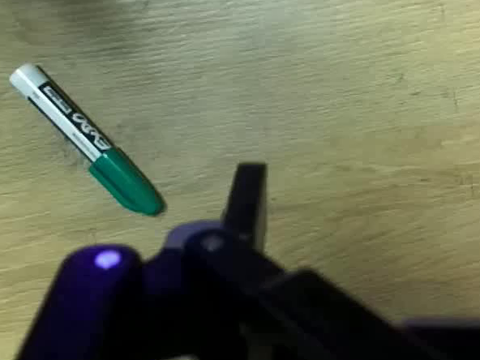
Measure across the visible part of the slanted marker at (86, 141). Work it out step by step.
Actual size ≈ 13.0 cm
Endpoints: (17, 68), (157, 215)
Size in pixels = √((157 − 17)² + (215 − 68)²) = 203 px
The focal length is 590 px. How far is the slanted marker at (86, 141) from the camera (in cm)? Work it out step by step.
Depth = focal length × actual size / size in pixels = 590 × 13.0 / 203 = 37.8 cm
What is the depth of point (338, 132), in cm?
41.4
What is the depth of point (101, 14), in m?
0.398
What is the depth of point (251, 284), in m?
0.098
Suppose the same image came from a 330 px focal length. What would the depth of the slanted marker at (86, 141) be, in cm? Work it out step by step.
Depth = focal length × actual size / size in pixels = 330 × 13.0 / 203 = 21.1 cm
